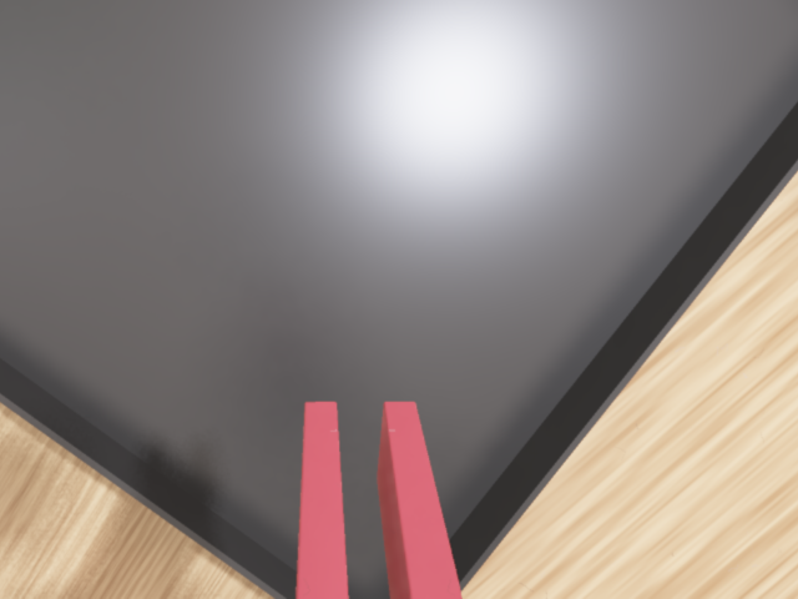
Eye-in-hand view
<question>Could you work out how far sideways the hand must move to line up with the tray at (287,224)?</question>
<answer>left: 0.5 inches</answer>
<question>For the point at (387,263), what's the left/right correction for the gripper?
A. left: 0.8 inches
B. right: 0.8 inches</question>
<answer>B.</answer>
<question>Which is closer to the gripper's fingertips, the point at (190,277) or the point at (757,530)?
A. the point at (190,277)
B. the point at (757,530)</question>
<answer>A.</answer>
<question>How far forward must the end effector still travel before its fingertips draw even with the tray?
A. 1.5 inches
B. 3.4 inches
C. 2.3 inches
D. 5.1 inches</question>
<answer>D.</answer>
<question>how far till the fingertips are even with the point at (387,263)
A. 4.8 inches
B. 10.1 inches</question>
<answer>A.</answer>
